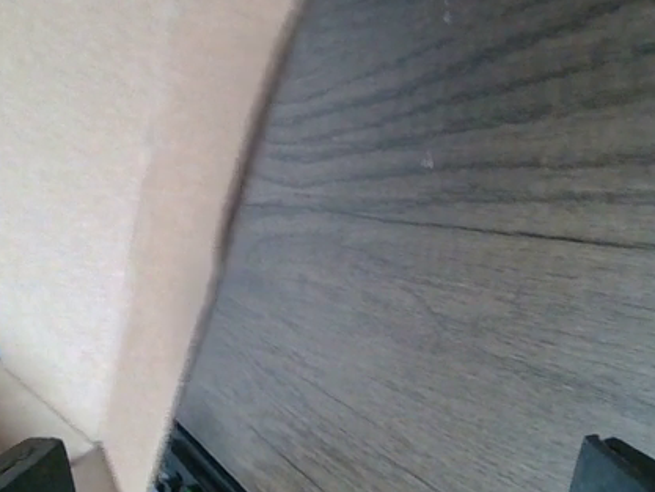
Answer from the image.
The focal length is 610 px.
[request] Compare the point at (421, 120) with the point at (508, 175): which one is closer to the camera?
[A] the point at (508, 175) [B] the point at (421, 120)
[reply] [A]
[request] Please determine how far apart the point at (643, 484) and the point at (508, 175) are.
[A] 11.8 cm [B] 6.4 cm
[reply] [A]
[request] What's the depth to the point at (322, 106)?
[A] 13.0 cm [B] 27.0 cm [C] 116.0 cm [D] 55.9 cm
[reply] [B]
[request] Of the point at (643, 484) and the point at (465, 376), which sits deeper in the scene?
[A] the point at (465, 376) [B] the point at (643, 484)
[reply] [A]
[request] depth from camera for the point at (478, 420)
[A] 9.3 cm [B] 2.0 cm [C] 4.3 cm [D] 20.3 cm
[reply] [D]
